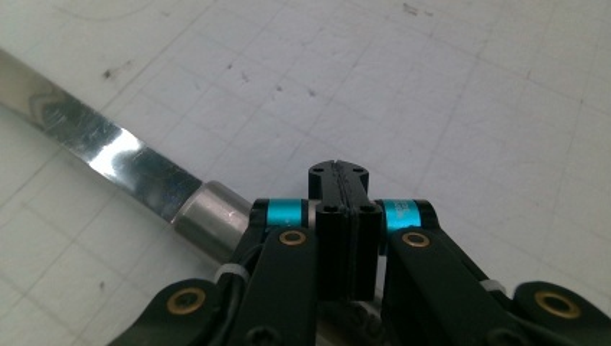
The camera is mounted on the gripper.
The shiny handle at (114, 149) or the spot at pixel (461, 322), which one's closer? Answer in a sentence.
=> Between the spot at pixel (461, 322) and the shiny handle at (114, 149), the one more in the foreground is the spot at pixel (461, 322).
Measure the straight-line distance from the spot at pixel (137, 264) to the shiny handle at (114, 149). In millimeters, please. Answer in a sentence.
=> The vector from the spot at pixel (137, 264) to the shiny handle at (114, 149) has a length of 43 millimeters.
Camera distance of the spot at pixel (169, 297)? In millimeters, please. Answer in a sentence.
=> The distance from the camera to the spot at pixel (169, 297) is 52 millimeters.
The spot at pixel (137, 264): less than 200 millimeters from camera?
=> yes
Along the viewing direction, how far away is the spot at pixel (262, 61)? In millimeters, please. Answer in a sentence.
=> The distance from the camera to the spot at pixel (262, 61) is 142 millimeters.
